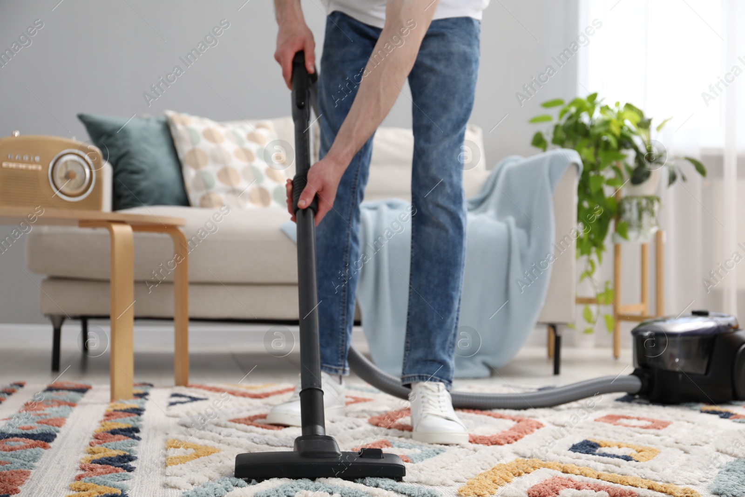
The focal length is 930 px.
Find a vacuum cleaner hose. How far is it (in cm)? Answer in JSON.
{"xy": [499, 398], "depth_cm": 221.9}
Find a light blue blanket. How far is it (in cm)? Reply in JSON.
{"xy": [488, 265], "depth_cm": 289.1}
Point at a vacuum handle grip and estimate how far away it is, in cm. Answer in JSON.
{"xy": [301, 129], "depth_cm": 187.3}
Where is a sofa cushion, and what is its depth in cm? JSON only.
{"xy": [153, 253], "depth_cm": 280.7}
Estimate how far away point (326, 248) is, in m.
2.123
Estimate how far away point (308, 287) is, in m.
1.731
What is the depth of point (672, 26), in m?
3.691
